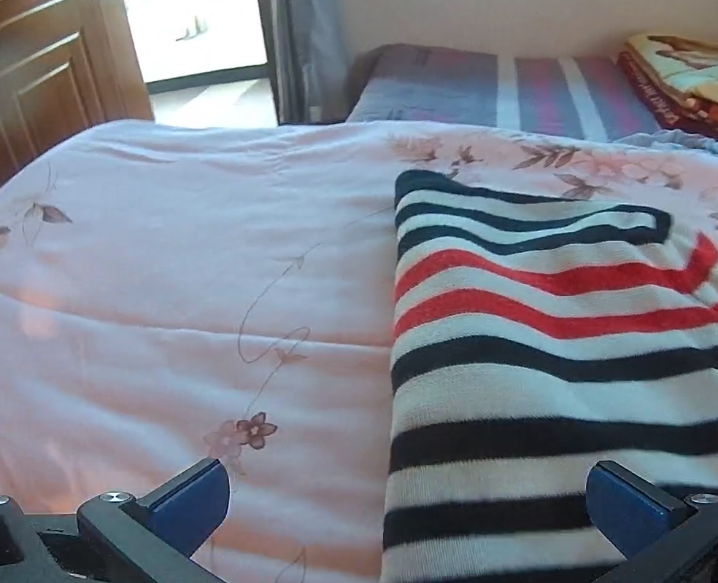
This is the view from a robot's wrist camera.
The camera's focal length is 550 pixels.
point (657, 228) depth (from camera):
331 millimeters
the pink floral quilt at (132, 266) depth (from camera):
403 millimeters
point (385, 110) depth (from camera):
1329 millimeters
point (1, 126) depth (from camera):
1543 millimeters
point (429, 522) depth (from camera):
204 millimeters
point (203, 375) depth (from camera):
318 millimeters
